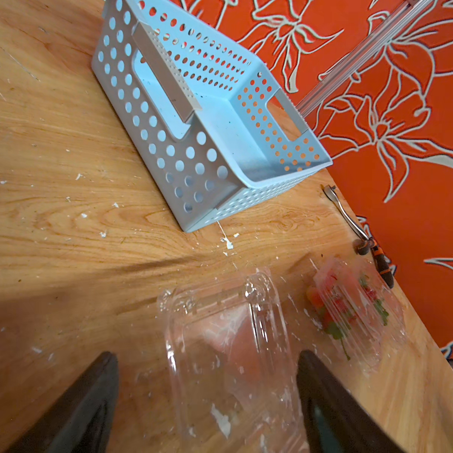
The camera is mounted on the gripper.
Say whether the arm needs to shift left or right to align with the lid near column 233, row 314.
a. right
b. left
a
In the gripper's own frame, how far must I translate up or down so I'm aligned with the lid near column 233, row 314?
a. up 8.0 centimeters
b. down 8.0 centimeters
b
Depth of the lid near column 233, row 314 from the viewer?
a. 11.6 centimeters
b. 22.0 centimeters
b
